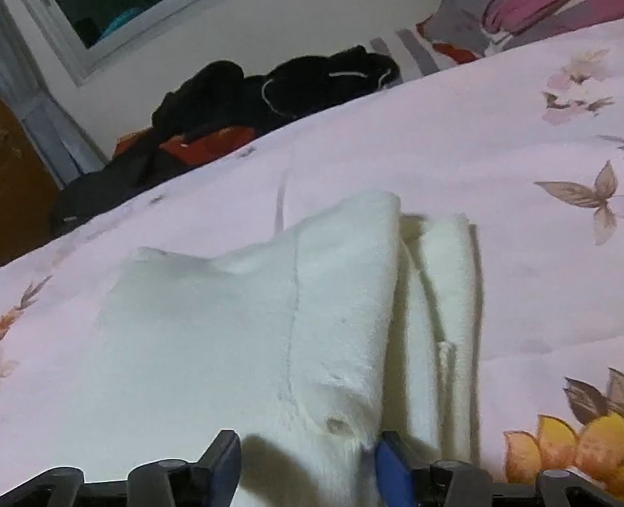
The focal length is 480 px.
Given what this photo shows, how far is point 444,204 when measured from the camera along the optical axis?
287 mm

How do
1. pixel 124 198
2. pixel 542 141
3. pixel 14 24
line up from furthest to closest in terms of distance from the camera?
pixel 14 24
pixel 124 198
pixel 542 141

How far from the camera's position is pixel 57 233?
1.170 metres

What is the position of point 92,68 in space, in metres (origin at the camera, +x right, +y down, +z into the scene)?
(-0.925, -0.825, 1.852)

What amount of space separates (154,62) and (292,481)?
199.7 cm

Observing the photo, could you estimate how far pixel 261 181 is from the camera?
0.410m

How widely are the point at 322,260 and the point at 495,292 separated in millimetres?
85

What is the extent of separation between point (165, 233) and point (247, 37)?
5.232ft

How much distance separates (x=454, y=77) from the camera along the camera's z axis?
415 millimetres

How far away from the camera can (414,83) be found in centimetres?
43.7

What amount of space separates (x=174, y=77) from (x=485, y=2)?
124.3cm

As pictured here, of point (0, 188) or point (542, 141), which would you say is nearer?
point (542, 141)

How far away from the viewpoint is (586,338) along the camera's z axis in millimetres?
182

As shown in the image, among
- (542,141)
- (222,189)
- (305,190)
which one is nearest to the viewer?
(542,141)

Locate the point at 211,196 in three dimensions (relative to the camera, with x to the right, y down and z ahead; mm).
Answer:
(-89, -52, 433)

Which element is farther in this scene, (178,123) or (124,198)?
(178,123)

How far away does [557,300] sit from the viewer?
8.05 inches

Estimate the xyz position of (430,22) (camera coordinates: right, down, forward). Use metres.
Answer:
(0.408, -0.816, 1.545)

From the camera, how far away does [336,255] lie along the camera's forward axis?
20.9 centimetres

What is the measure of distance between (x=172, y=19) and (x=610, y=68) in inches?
70.69

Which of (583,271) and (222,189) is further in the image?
(222,189)

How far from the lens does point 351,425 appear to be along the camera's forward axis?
139 millimetres

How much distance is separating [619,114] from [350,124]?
225 mm
